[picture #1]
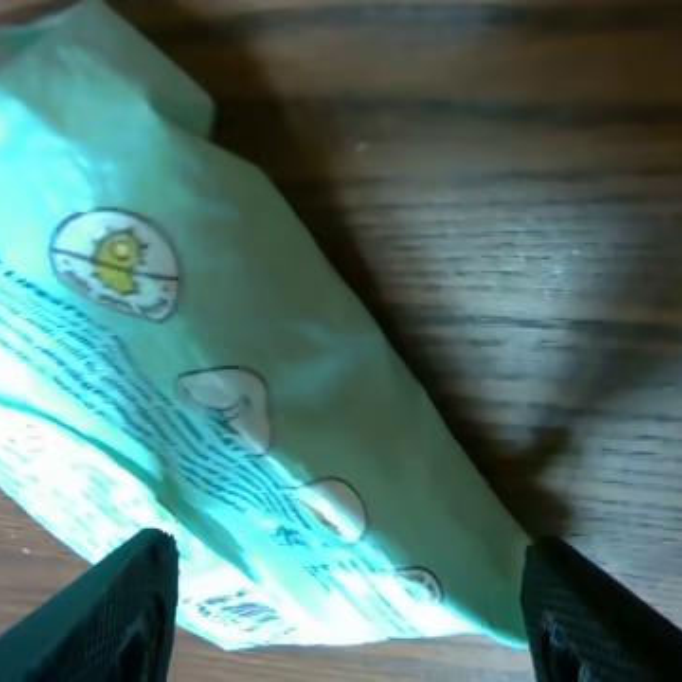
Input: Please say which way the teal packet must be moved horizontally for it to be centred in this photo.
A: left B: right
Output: B
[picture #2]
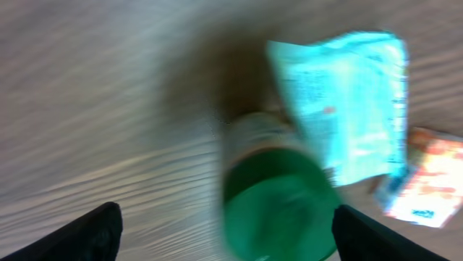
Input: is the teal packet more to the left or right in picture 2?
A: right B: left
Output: A
